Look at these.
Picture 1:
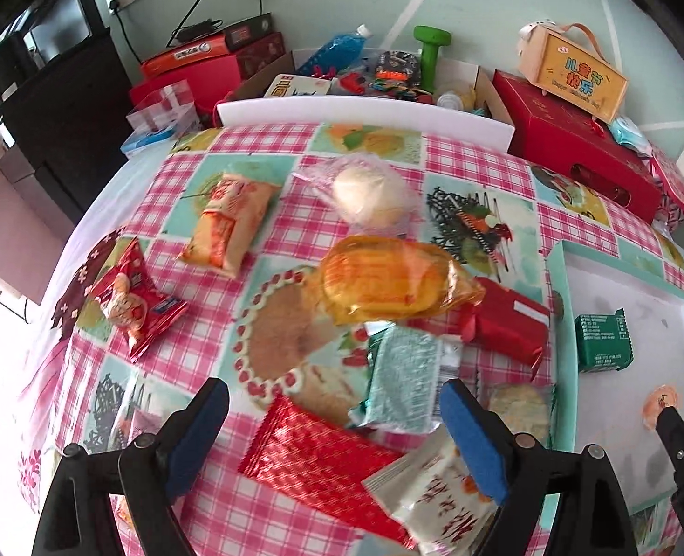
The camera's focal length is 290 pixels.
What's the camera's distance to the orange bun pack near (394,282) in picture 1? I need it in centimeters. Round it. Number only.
16
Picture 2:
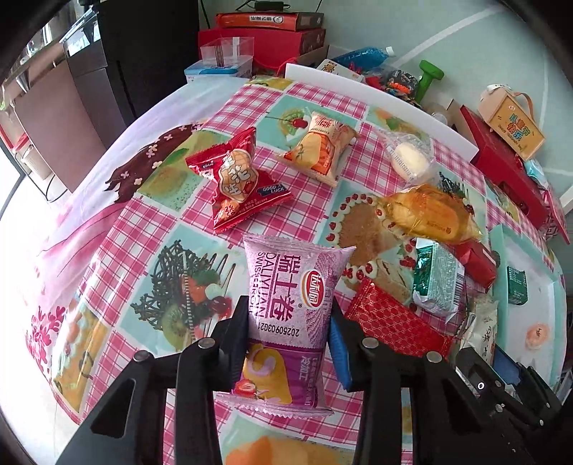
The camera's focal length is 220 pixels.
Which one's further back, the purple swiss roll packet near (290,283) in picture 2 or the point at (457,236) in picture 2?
point at (457,236) in picture 2
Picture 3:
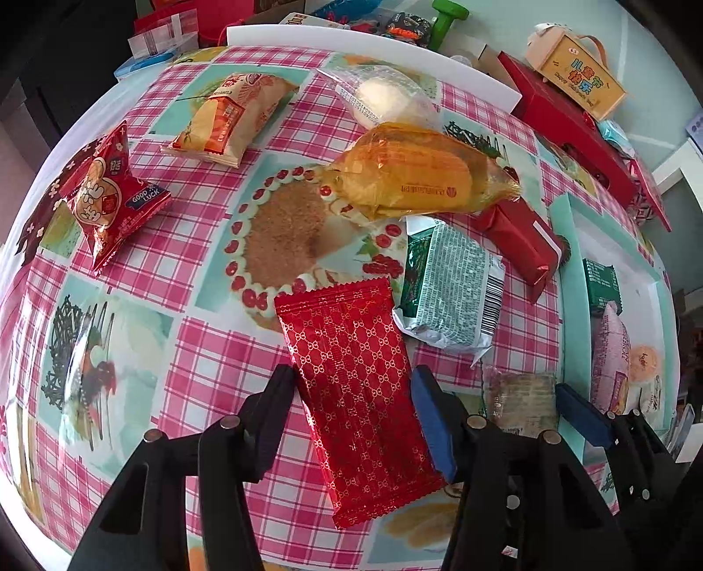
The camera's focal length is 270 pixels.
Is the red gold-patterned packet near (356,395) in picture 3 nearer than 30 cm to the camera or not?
yep
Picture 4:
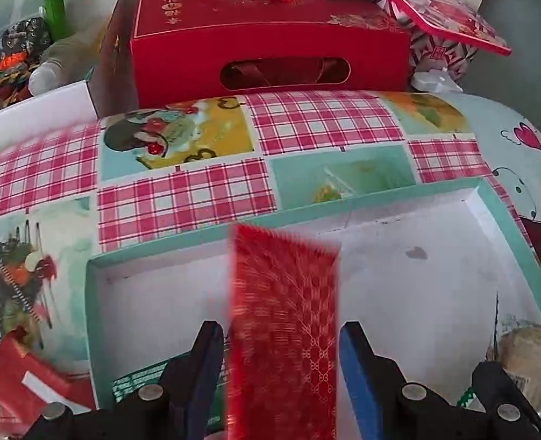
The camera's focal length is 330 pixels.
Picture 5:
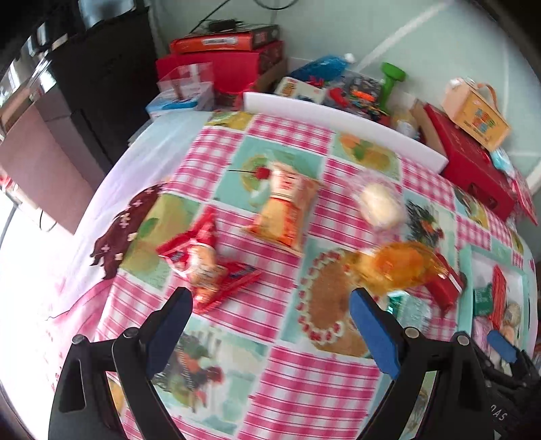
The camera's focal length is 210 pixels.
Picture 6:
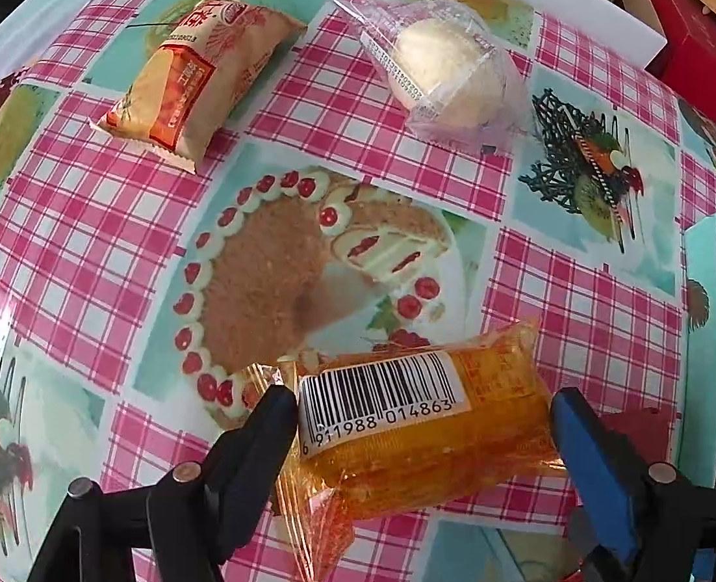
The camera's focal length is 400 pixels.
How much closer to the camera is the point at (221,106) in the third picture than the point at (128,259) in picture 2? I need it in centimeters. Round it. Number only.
5
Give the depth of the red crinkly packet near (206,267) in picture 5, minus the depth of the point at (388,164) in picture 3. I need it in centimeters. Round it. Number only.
4
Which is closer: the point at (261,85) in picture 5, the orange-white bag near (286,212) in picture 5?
orange-white bag near (286,212) in picture 5
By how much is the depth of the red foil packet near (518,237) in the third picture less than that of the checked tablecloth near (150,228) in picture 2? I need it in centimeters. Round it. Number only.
4
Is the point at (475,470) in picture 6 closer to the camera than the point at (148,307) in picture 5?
yep
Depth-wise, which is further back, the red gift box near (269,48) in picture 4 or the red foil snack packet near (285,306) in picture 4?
red gift box
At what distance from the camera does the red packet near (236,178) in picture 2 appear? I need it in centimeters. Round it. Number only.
16
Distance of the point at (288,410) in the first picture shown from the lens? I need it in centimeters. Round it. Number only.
16
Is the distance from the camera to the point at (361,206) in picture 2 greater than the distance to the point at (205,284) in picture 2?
yep
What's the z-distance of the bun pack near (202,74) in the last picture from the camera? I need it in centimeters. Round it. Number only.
14
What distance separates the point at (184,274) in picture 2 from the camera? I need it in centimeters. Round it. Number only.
17
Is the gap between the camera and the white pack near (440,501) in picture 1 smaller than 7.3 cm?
nope
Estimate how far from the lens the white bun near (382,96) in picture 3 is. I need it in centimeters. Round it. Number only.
14
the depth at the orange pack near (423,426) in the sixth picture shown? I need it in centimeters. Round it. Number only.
10
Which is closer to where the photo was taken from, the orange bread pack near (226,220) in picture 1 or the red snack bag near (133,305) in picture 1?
red snack bag
